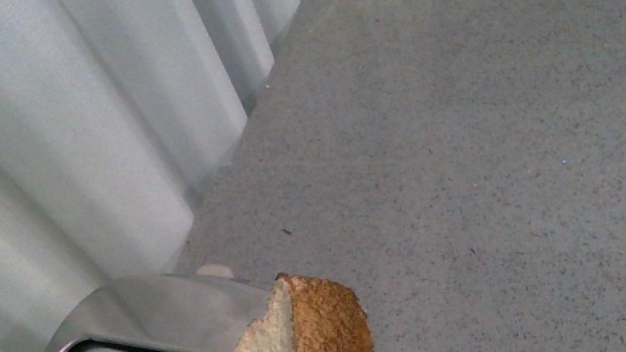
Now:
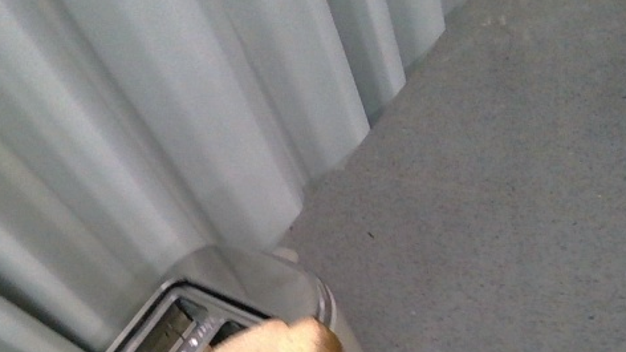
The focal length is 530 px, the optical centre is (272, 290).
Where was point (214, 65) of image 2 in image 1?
[55, 46]
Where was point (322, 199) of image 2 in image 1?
[216, 203]
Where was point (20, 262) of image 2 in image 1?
out of view
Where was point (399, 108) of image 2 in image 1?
[276, 88]
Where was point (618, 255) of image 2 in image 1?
[567, 200]
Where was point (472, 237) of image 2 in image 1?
[404, 211]
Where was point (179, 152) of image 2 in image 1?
[29, 169]
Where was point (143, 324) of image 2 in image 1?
out of view
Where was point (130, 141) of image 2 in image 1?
out of view
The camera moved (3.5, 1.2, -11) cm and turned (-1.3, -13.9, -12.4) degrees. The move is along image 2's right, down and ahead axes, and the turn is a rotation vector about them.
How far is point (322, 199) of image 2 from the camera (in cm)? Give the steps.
Match in image 1: (216, 203)
Lens distortion: small
Corrected for the turn = (216, 203) rotated by (1.3, 13.9, 12.4) degrees = (366, 194)
Parallax in x = 366 − 322 = 44 px
Pixels from centre = 366 − 272 = 94 px
Depth = (focal length × move right − pixels from centre × move ahead) / parallax = (530 × 3.5 − 94 × (-11)) / 44 = (1855 − (-1034)) / 44 = 2889 / 44 = 65.7 cm
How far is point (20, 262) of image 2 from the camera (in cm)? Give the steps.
Match in image 1: out of view, so can't triangulate
Estimated depth ≈ 43.2 cm
